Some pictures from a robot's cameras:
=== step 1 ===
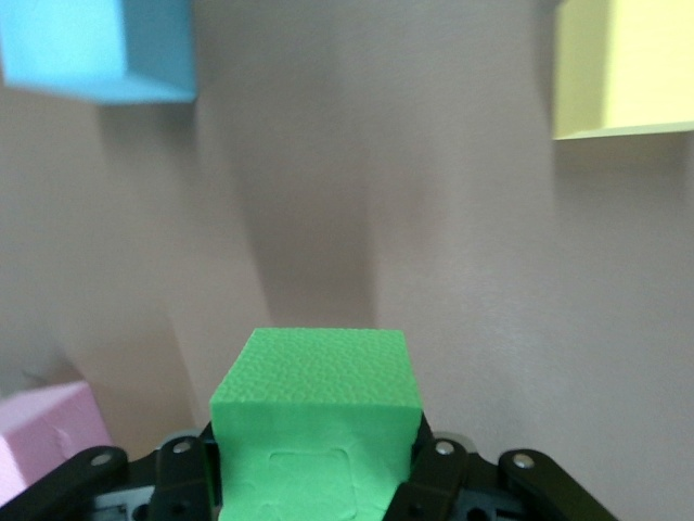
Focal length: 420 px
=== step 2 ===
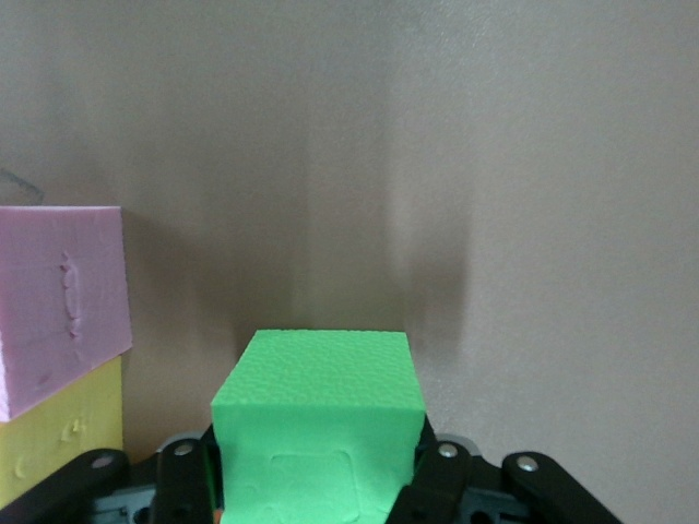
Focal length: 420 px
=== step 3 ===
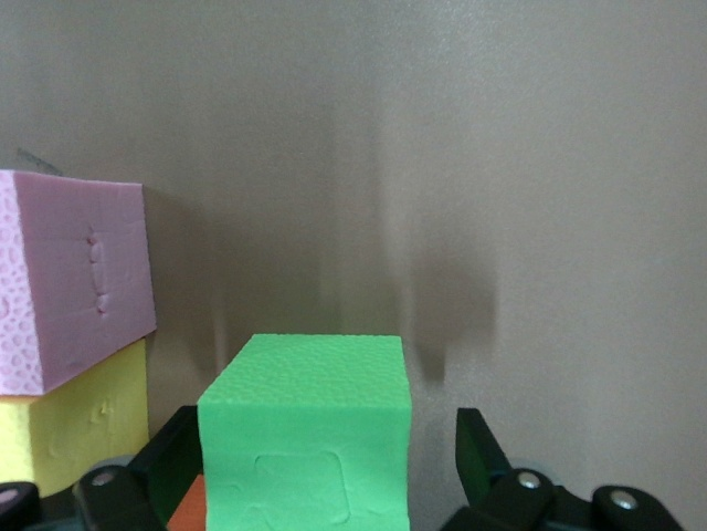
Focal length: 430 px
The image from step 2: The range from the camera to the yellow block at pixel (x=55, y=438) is 144 mm.
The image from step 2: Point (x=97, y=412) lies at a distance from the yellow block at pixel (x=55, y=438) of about 23 mm.
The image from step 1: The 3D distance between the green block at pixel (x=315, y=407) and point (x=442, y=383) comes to 152 mm.
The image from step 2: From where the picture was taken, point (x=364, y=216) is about 165 mm away.
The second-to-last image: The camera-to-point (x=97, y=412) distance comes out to 167 mm.
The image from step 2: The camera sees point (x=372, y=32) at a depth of 155 mm.
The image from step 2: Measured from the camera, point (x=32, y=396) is 126 mm away.
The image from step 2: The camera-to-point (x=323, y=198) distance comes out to 165 mm.
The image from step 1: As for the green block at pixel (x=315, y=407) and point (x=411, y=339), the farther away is point (x=411, y=339).
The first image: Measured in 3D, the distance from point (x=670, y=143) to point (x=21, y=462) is 383 mm.
